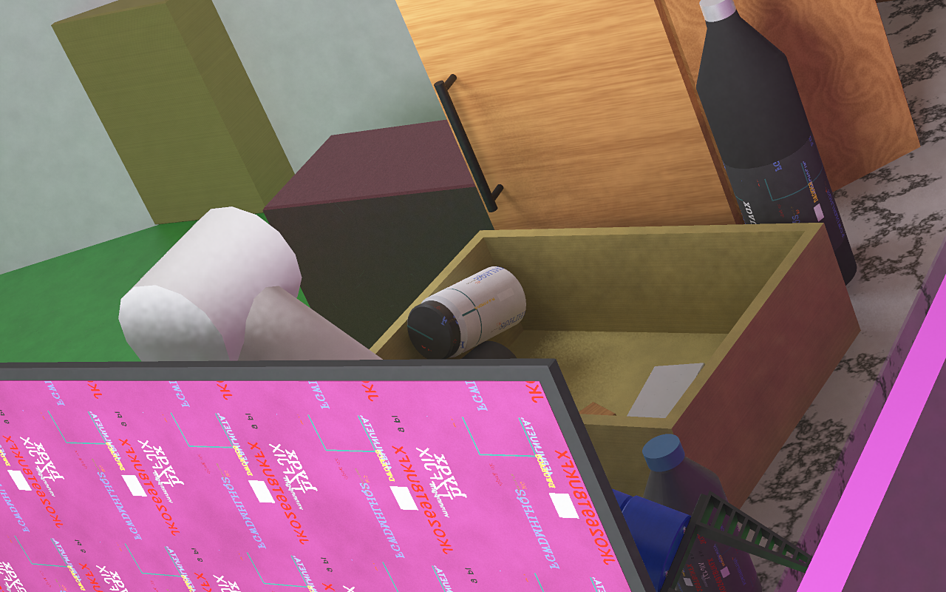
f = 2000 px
Verify: the jar located at (x=466, y=314) has smaller depth from the camera than pixel (x=888, y=26). Answer yes or no. Yes
How far back from the lens is the bottle located at (x=764, y=130)? Round it. 1.8 metres
I'd like to know the distance between pixel (x=943, y=543) and the bottle located at (x=764, y=130). Round it. 1.0 metres
Can you tell how far pixel (x=536, y=286) is from the camera? Round it. 2.0 metres
Find the depth of pixel (x=565, y=140). Round it. 2.1 metres
